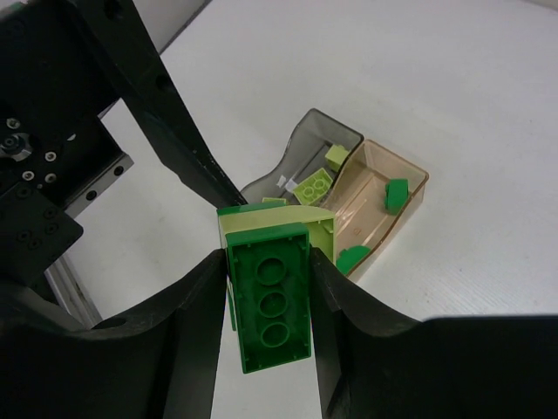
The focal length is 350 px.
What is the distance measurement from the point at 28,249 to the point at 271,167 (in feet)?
1.12

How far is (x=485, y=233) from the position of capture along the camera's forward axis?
1.176ft

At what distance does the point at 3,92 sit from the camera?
0.13 m

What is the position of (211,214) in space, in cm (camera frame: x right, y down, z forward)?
(-9.8, 0.3, 48.7)

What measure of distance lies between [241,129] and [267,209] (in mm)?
391

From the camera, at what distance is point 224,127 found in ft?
1.75

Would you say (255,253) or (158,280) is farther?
(158,280)

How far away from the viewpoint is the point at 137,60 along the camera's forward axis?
0.14m

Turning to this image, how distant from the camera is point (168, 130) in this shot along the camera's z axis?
0.507ft

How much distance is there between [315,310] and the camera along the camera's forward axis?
109mm

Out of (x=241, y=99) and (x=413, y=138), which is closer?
(x=413, y=138)

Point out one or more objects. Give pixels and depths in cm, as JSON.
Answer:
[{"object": "amber translucent bin", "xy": [397, 158], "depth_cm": 35.1}]

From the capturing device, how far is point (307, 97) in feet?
1.63

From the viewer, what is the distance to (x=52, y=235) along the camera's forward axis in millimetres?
172

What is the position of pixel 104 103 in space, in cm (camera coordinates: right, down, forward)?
(-8.3, -5.1, 16.0)

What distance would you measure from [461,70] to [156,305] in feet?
1.56

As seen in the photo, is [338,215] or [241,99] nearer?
[338,215]

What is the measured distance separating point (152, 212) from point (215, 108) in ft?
0.63
